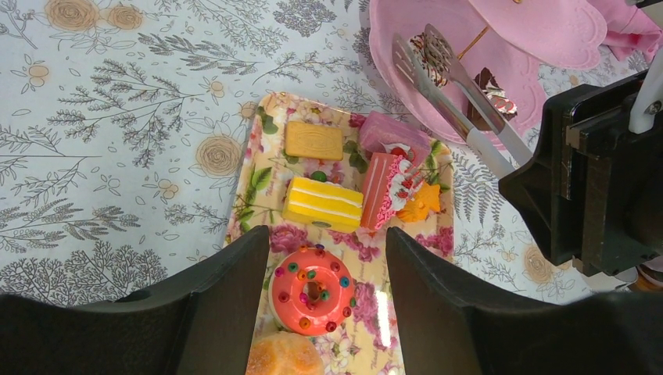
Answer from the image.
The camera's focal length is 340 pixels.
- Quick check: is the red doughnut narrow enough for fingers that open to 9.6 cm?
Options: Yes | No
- Yes
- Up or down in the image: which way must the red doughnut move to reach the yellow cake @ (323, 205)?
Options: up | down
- up
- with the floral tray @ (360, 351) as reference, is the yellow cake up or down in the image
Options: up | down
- up
